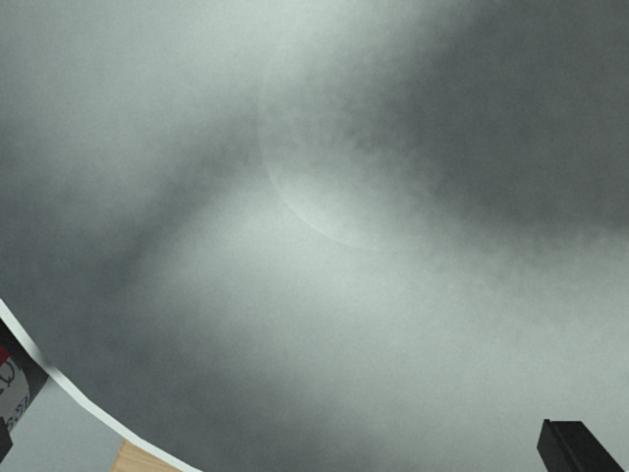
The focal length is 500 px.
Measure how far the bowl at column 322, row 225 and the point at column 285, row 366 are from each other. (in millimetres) They're about 45 mm apart.
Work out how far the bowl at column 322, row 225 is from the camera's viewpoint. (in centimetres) Estimated at 15.6 cm.
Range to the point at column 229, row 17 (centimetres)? It's roughly 12.7 cm from the lens.
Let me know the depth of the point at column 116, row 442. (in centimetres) Somewhere near 20.8 cm.
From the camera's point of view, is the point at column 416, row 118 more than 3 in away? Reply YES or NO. YES.
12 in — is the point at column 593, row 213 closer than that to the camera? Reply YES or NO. YES.
